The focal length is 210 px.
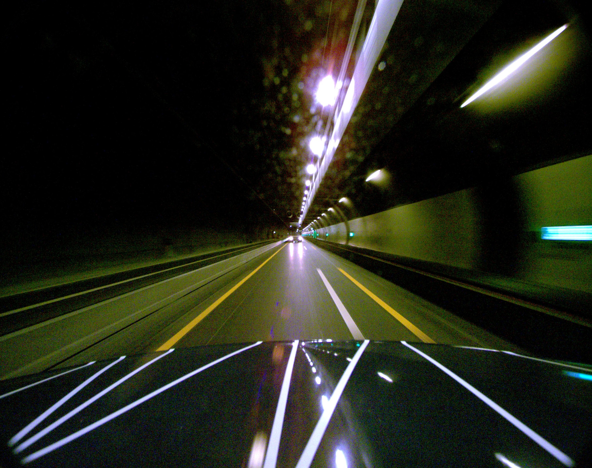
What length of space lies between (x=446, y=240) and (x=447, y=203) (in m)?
1.60

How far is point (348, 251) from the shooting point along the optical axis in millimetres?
17916

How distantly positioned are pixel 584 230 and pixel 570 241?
333 millimetres

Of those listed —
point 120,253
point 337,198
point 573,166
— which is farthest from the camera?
point 337,198

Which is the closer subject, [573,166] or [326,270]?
[573,166]

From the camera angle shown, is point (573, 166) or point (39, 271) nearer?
point (573, 166)

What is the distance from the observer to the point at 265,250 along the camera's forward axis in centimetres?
1892

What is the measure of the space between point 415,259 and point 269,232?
6650 cm

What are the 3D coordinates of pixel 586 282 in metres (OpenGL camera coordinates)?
(6.32, -1.00, -4.54)

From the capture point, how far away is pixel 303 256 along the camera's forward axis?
610 inches

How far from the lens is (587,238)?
4.60 metres

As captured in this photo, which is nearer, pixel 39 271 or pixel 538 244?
pixel 538 244

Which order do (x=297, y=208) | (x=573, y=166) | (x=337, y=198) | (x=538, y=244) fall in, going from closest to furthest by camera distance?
(x=573, y=166) → (x=538, y=244) → (x=337, y=198) → (x=297, y=208)

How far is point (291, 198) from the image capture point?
123 feet

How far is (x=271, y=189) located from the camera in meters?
29.0

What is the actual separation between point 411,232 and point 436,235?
2107 millimetres

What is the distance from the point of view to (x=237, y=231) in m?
35.4

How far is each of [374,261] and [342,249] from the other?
7.95m

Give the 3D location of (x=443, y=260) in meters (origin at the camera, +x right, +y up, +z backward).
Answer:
(6.37, -1.06, -9.06)

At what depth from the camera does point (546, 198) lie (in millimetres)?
5266

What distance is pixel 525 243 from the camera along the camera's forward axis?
5861 millimetres

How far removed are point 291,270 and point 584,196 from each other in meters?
8.68

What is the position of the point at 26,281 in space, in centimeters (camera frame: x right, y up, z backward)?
(-1010, -170, -774)
